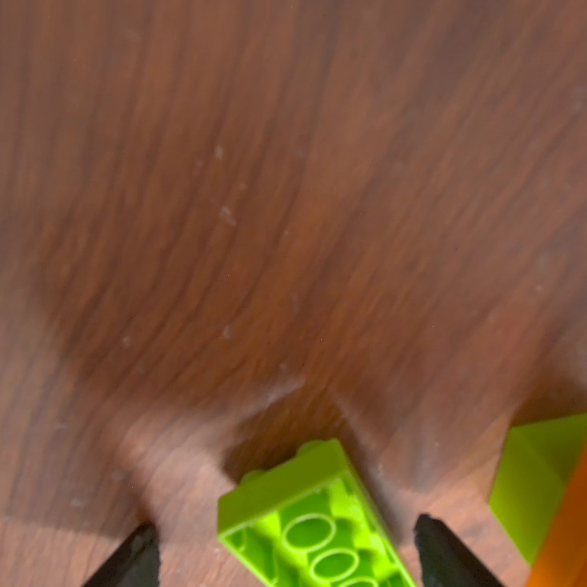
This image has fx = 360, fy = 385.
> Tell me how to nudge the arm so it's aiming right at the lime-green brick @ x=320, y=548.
Right: 0.7 centimeters, then down: 0.2 centimeters.
